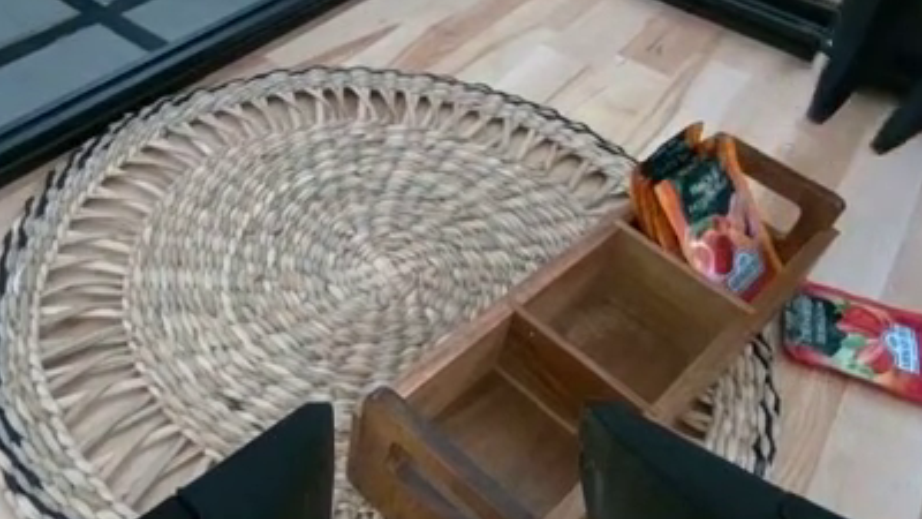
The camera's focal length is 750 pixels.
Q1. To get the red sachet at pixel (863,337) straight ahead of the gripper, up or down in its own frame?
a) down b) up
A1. a) down

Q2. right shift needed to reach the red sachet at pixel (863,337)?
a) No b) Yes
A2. b) Yes

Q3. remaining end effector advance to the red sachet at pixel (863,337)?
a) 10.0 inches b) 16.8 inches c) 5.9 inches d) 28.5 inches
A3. a) 10.0 inches

